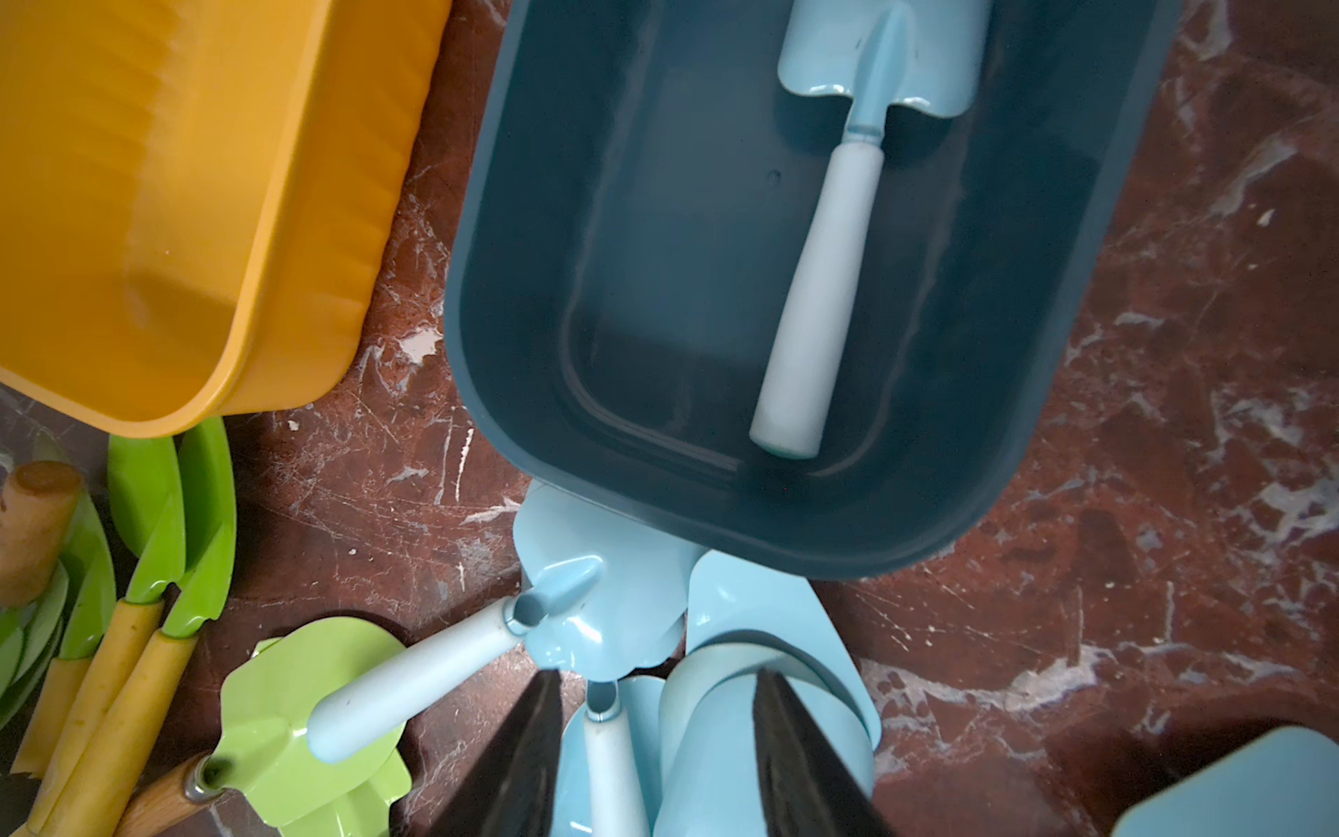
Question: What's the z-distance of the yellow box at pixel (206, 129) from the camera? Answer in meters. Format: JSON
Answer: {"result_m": 0.233}

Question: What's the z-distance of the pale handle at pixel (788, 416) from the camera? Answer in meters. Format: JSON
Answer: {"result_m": 0.168}

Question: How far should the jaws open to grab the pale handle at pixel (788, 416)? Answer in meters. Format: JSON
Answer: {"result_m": 0.022}

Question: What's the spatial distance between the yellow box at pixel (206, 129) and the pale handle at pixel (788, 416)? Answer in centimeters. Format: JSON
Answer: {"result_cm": 30.9}

